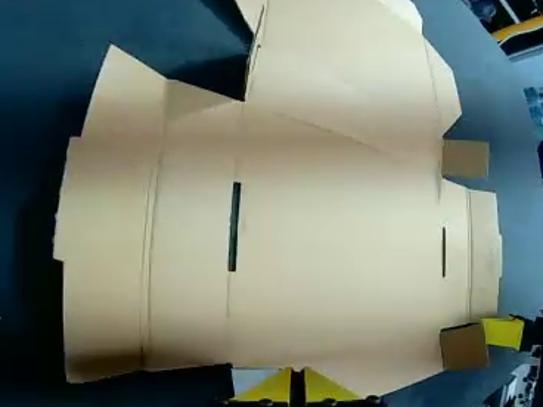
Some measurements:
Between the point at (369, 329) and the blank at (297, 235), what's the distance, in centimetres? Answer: 8.2
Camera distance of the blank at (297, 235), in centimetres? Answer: 16.8
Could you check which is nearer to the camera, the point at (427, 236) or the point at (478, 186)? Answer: point at (427, 236)
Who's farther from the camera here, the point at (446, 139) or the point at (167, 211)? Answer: point at (446, 139)
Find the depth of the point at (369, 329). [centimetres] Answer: 18.3
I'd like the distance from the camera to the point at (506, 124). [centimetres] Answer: 40.1
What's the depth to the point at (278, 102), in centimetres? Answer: 17.6
